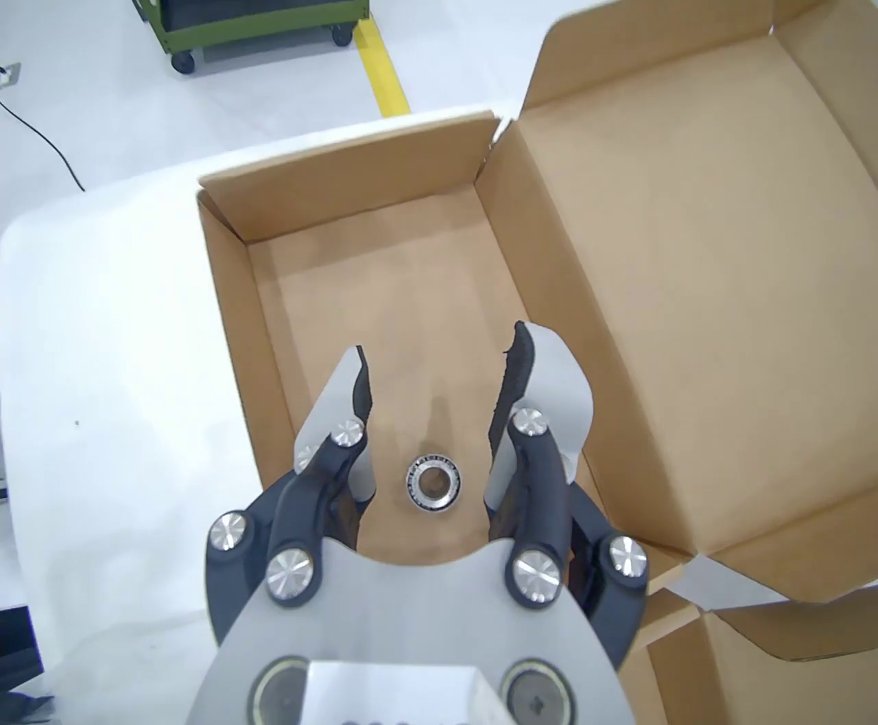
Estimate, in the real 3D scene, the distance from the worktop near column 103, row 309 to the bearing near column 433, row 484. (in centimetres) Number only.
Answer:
28.8
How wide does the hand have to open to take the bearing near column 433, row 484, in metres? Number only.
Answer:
0.037
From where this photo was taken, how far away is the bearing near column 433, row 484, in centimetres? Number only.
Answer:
22.3
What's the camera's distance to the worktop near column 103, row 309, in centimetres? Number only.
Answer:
24.4
